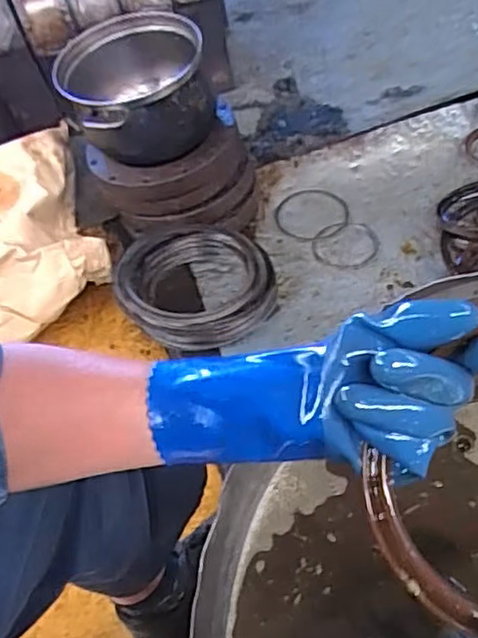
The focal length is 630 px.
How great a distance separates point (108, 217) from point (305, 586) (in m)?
0.896

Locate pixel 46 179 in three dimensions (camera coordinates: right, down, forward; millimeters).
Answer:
(-286, -203, 1112)

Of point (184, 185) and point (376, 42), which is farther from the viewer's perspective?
point (376, 42)

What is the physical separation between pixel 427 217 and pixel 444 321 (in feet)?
2.605

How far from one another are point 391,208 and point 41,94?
715 millimetres

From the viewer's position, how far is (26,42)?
134.4cm

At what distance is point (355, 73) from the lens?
4.704 feet

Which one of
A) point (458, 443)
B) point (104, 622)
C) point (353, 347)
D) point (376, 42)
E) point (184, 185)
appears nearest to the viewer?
point (353, 347)

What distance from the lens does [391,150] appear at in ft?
3.831

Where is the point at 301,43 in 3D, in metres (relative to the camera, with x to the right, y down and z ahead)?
(0.157, -0.598, 1.535)

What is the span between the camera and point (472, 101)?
1.212m

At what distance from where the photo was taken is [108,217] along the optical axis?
1.226 metres

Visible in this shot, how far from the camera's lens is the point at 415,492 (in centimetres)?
48.2

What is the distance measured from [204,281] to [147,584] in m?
0.541

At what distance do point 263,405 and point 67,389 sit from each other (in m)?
0.106

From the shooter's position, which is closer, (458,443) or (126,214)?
(458,443)

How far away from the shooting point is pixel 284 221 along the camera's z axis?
112.0cm

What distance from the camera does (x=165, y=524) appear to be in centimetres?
61.9

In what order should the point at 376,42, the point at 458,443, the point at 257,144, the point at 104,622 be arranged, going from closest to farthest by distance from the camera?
the point at 458,443
the point at 104,622
the point at 257,144
the point at 376,42

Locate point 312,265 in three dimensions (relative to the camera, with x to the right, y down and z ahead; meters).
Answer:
(0.125, -0.080, 1.053)

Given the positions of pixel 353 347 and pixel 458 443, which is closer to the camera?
pixel 353 347

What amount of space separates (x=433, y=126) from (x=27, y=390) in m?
1.030

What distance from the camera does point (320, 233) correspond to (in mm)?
1095
